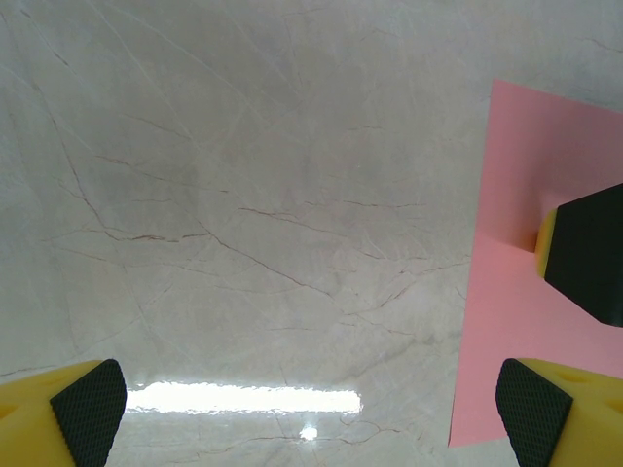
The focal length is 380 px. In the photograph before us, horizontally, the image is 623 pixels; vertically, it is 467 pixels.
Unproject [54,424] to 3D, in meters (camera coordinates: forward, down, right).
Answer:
(0.070, 0.035, -0.046)

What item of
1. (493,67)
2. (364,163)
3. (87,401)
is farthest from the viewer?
(493,67)

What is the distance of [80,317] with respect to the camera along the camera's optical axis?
0.14 m

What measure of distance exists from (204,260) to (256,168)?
0.04 meters

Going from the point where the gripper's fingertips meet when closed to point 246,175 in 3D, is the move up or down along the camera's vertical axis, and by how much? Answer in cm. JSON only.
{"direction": "up", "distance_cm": 5.9}

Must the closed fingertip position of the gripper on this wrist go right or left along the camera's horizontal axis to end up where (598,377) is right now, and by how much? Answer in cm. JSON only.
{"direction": "right", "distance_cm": 5.8}

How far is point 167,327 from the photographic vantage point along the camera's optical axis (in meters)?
0.15

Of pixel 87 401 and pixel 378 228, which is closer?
pixel 87 401

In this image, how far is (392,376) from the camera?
188mm

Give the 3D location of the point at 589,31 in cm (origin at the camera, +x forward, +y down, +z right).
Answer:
(21.3, -11.4, 15.9)

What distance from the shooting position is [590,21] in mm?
212

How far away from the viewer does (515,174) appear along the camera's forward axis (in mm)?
203

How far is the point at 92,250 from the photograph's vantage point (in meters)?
0.14

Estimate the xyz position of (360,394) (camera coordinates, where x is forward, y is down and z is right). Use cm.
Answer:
(18.2, 7.6, 2.6)

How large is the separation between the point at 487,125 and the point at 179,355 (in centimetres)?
18.1

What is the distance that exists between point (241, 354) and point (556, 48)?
22.7 centimetres

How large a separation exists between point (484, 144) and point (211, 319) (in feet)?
0.51

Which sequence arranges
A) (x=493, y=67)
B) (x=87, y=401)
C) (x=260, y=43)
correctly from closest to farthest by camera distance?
(x=87, y=401) → (x=260, y=43) → (x=493, y=67)

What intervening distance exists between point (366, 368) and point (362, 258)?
0.05 meters

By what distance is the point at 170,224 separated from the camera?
0.14 metres

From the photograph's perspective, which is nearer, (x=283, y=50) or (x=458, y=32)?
(x=283, y=50)

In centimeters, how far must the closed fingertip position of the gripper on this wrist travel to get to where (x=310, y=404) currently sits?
9.0

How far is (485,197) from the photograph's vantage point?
19.7 cm

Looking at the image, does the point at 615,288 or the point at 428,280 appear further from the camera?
the point at 428,280

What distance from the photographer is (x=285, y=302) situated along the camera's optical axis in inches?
6.43

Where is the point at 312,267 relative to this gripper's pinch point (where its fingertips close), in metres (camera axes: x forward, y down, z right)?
(0.074, -0.021, 0.002)

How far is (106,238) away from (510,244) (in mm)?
196
